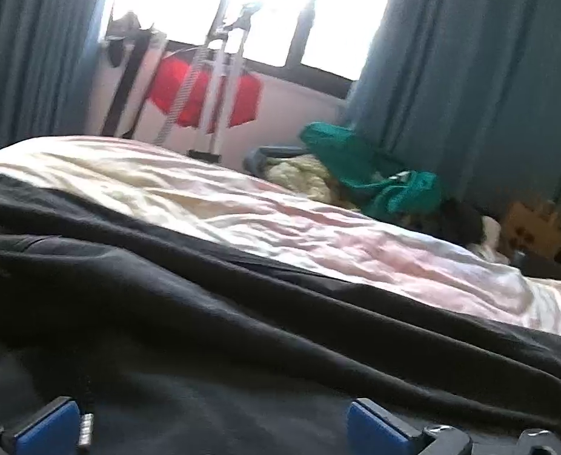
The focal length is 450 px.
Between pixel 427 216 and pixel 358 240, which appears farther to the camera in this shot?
pixel 427 216

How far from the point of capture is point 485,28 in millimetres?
1747

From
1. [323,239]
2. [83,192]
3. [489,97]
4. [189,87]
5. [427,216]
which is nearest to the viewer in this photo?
[83,192]

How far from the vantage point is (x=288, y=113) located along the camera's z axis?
6.351 feet

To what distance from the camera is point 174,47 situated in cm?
189.3

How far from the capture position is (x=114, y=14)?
183.4cm

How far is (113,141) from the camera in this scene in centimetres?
73.9

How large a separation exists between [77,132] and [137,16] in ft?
1.998

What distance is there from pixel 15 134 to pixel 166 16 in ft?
2.863

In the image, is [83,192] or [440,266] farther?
[440,266]

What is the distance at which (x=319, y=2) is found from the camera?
1.932m

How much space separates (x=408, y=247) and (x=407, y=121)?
4.041ft

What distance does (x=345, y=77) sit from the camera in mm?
1992

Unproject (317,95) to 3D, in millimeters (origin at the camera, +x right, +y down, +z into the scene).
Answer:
(171, -584, 1940)

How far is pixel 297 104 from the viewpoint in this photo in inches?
76.27

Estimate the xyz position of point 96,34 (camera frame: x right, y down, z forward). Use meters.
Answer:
(-0.744, -0.851, 1.696)

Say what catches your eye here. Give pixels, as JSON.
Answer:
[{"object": "garment", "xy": [150, 334]}]

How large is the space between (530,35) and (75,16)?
2.016 m
